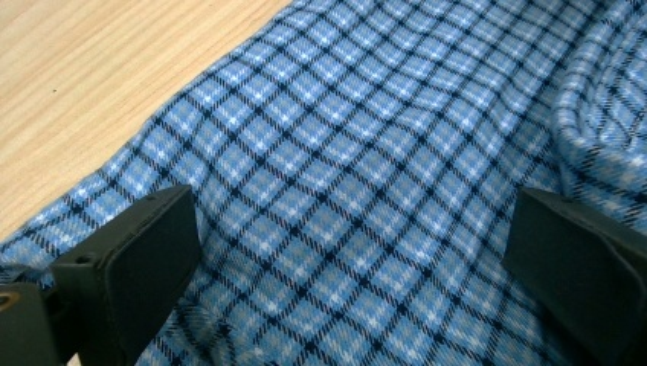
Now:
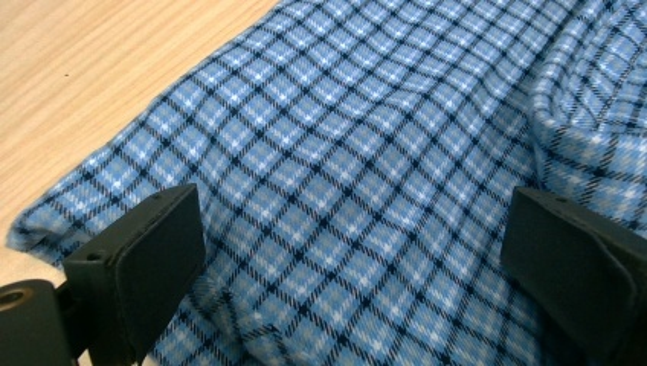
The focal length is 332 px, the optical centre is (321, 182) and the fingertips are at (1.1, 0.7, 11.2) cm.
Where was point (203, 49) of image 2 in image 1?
[200, 61]
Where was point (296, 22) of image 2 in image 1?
[298, 32]
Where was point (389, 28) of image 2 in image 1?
[397, 38]
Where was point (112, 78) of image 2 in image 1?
[102, 94]
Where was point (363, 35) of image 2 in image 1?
[370, 46]
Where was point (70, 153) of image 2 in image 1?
[56, 176]
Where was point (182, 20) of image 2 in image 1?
[177, 30]
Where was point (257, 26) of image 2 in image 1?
[256, 38]
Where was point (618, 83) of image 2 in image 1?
out of view
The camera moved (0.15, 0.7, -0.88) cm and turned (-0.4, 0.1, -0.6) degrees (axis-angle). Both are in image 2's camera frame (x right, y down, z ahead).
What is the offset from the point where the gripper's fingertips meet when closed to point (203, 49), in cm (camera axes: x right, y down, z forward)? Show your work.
In image 1: (200, 61)
Lens distortion: small
Without the rotation = (200, 61) rotated by (0.4, -0.1, 0.6) degrees = (200, 57)
Disparity in y = 57 - 49 = 8 px, too small to triangulate
Depth by eye ≈ 14.6 cm
Right of the camera = (x - centre x) * depth / focal length = (203 - 321) * 14.6 / 332 = -5.2 cm
Down from the camera = (y - centre y) * depth / focal length = (49 - 182) * 14.6 / 332 = -5.8 cm
Offset = (right, down, depth) - fingertips = (-5.2, -5.8, 14.6) - (1.1, 0.7, 11.2) = (-6.3, -6.5, 3.4) cm
Between the fingers? no
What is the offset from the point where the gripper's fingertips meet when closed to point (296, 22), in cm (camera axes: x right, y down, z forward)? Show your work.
In image 1: (298, 32)
Lens distortion: small
Without the rotation = (298, 32) rotated by (0.4, -0.1, 0.6) degrees = (299, 29)
Disparity in y = 29 - 22 = 7 px, too small to triangulate
Depth by eye ≈ 12.2 cm
Right of the camera = (x - centre x) * depth / focal length = (296 - 321) * 12.2 / 332 = -0.9 cm
Down from the camera = (y - centre y) * depth / focal length = (22 - 182) * 12.2 / 332 = -5.9 cm
Offset = (right, down, depth) - fingertips = (-0.9, -5.9, 12.2) - (1.1, 0.7, 11.2) = (-2.0, -6.6, 1.0) cm
Between the fingers? no
